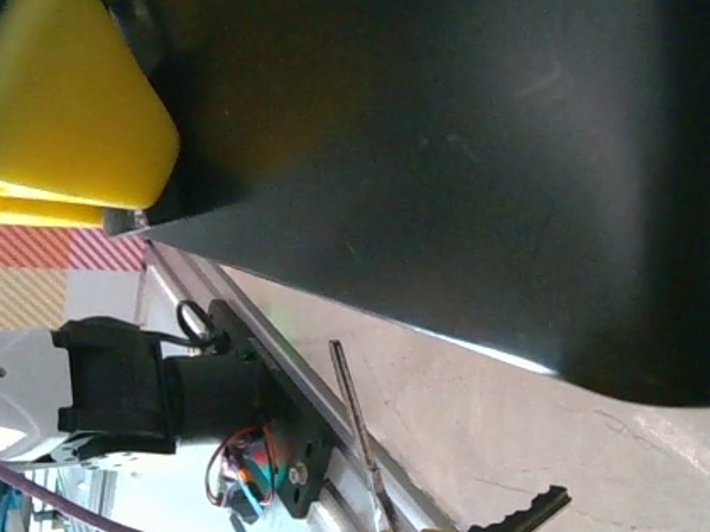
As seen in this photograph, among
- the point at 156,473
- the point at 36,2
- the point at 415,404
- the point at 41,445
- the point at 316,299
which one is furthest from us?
the point at 156,473

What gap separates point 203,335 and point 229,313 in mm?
38

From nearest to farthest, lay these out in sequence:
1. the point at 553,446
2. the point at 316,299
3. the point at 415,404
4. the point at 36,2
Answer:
the point at 36,2 → the point at 553,446 → the point at 415,404 → the point at 316,299

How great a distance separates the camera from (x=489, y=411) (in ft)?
0.952

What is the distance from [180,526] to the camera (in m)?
0.622

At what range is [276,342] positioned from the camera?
46.9cm

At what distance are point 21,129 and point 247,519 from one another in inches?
17.46

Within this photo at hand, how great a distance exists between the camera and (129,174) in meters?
0.114

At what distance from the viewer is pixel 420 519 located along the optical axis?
327 millimetres

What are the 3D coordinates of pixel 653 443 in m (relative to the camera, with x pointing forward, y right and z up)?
(0.222, 0.104, -0.062)

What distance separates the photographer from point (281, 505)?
44.7 cm

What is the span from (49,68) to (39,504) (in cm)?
126.3

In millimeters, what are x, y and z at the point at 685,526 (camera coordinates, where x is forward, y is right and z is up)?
(209, 111, -87)

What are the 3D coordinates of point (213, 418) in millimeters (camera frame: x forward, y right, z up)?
(435, -92, -100)

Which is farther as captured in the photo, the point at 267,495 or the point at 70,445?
the point at 267,495

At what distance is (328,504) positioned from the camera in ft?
1.321

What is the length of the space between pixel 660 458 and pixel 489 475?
0.087 meters

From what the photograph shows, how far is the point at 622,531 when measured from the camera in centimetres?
23.0

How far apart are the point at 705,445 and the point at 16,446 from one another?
0.335 meters

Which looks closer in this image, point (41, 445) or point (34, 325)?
point (41, 445)

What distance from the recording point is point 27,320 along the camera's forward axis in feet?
2.280

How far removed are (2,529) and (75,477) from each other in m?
0.394

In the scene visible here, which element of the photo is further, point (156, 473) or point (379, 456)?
point (156, 473)
